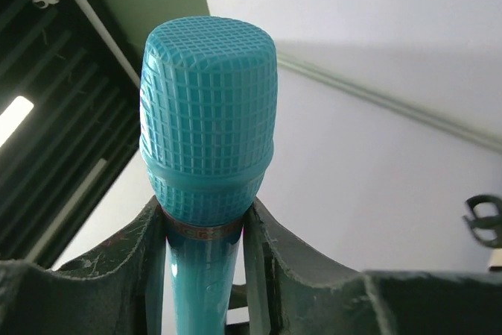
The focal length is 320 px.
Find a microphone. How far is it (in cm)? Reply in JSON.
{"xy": [209, 57], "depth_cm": 7.8}
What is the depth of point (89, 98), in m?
2.081
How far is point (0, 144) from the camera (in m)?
1.679
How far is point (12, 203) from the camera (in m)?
1.961
